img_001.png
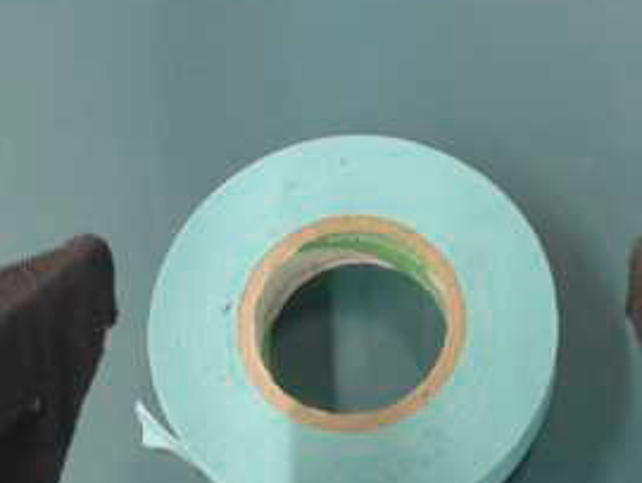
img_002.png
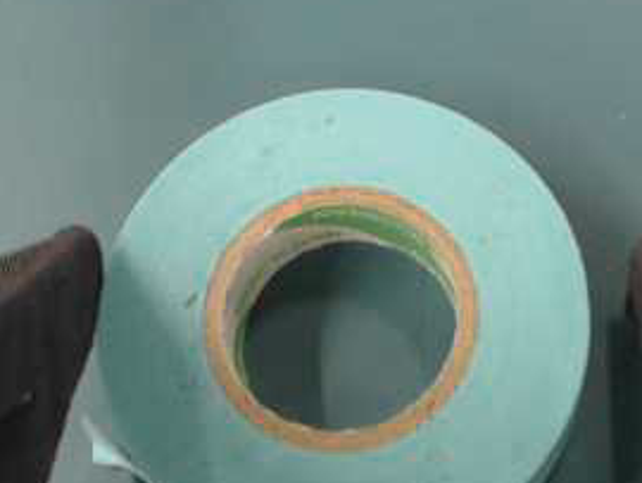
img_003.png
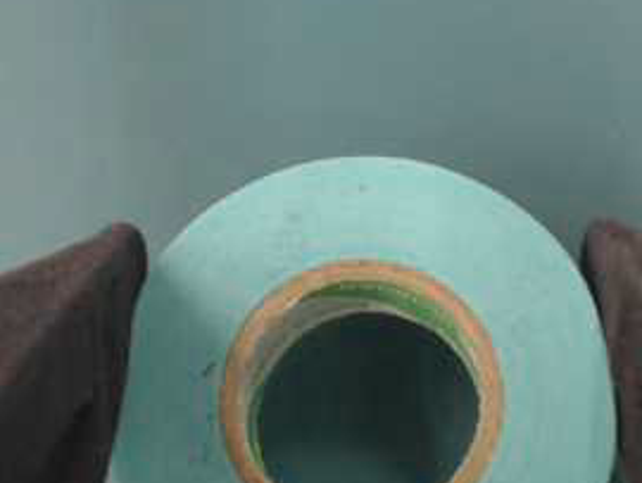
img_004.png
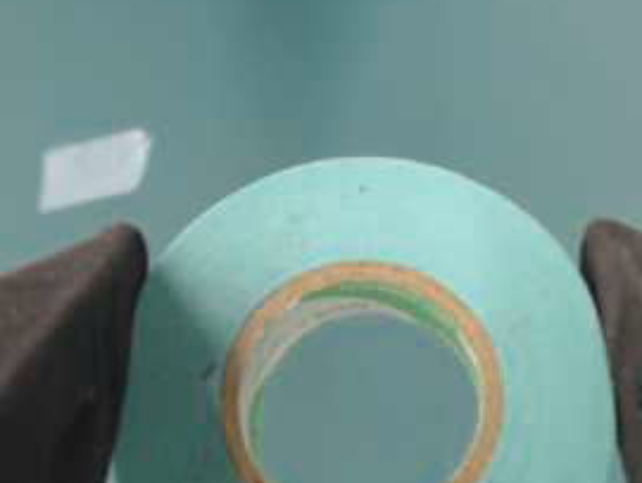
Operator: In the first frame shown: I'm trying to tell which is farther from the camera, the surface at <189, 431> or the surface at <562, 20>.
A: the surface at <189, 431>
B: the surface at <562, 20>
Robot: B: the surface at <562, 20>
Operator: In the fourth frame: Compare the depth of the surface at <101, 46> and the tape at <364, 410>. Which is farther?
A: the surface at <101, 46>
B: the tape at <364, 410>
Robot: A: the surface at <101, 46>
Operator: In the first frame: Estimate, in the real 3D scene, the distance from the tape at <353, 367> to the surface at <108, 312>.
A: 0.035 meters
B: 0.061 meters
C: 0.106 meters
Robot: B: 0.061 meters
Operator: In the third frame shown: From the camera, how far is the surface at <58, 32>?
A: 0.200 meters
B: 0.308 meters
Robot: A: 0.200 meters
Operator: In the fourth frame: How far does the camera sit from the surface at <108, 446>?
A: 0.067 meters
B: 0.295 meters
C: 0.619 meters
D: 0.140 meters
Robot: D: 0.140 meters
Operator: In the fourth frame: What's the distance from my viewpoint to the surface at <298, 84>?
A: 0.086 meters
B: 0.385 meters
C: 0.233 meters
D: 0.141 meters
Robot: B: 0.385 meters
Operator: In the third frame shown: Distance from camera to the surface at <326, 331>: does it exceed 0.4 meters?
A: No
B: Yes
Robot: A: No
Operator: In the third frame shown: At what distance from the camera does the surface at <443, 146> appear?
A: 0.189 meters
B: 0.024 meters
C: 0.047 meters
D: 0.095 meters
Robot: A: 0.189 meters
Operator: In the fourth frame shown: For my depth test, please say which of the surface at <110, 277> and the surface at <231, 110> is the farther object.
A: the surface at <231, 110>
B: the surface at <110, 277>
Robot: A: the surface at <231, 110>
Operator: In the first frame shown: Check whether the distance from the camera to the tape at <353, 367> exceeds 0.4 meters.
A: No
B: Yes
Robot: A: No
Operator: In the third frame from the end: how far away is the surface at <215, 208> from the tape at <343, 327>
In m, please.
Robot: 0.021 meters.
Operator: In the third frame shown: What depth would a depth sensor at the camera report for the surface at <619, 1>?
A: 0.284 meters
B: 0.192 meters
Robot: B: 0.192 meters
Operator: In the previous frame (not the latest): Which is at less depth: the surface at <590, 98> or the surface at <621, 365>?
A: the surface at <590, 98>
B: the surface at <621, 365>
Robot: B: the surface at <621, 365>
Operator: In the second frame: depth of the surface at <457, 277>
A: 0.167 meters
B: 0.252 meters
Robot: A: 0.167 meters
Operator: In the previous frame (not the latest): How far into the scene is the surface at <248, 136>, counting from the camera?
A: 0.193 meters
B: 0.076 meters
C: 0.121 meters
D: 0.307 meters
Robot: A: 0.193 meters
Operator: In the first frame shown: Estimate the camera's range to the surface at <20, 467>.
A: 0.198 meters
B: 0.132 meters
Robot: B: 0.132 meters
